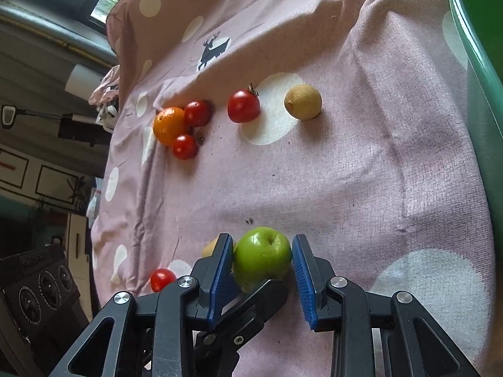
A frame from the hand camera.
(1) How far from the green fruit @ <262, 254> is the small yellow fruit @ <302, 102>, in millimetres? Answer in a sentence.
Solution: The actual distance between the small yellow fruit @ <302, 102> and the green fruit @ <262, 254> is close to 95mm.
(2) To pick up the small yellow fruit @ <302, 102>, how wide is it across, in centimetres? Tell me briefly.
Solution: For the small yellow fruit @ <302, 102>, the width is 2.5cm.
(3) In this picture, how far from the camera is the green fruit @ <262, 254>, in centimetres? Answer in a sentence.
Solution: In this image, the depth of the green fruit @ <262, 254> is roughly 11.1cm.
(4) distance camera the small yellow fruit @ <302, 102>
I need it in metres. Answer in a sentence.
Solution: Measured from the camera, the small yellow fruit @ <302, 102> is 0.134m away.
